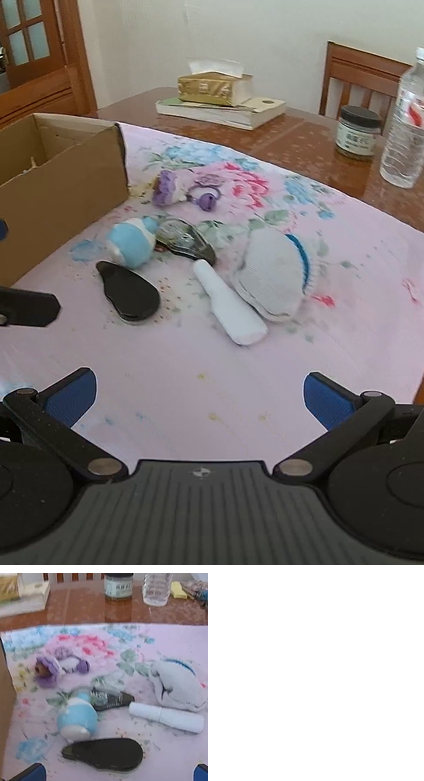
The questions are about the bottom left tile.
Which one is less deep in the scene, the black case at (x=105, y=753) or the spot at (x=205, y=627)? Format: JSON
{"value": "black case at (x=105, y=753)"}

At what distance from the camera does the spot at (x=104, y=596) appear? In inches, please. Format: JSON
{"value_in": 23.0}

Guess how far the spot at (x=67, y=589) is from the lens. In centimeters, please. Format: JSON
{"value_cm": 63.8}

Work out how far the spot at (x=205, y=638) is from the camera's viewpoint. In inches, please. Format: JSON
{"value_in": 16.5}

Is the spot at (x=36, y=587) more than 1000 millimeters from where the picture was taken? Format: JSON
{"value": false}

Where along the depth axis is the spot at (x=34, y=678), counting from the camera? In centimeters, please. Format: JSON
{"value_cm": 34.6}

